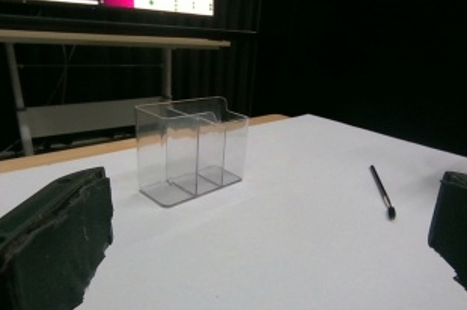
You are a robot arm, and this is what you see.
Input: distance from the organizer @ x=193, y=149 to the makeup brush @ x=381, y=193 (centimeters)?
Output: 25.9 cm
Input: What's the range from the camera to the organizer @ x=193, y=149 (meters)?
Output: 0.358 m
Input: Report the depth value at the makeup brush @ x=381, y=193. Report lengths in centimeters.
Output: 43.7 cm
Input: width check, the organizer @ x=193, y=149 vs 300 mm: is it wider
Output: no
